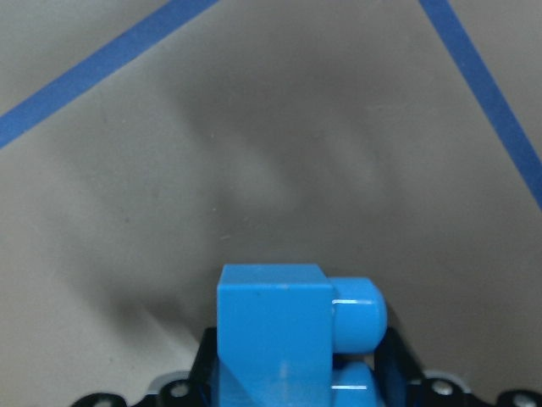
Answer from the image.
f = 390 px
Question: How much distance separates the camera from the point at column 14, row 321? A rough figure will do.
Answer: about 0.15 meters

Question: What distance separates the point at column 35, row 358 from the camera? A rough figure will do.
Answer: about 0.16 meters

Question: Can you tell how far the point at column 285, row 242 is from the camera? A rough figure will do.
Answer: about 0.16 meters

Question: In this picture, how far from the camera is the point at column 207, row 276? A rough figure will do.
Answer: about 0.16 meters

